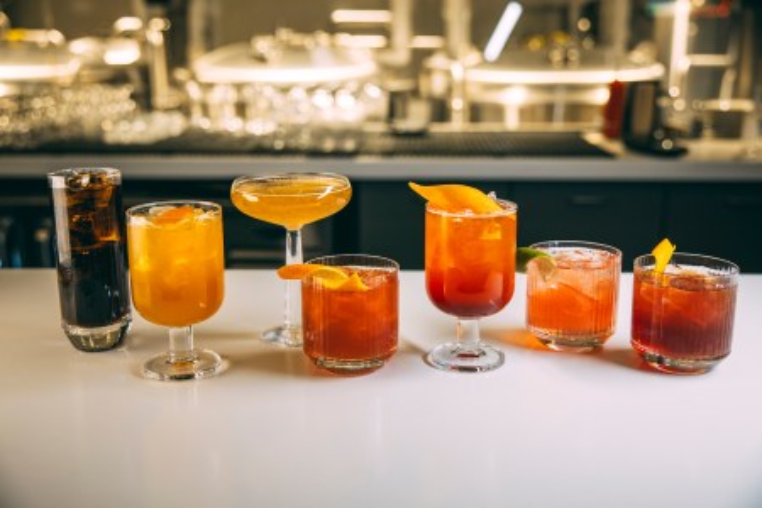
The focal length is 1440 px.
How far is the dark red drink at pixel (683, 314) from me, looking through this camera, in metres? 1.118 metres
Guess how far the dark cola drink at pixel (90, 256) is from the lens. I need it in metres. 1.172 metres
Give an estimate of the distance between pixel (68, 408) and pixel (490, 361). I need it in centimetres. 33.4 centimetres
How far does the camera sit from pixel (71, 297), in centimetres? 117.2 centimetres
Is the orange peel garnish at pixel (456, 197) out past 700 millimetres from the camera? yes
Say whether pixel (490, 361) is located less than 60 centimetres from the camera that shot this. no
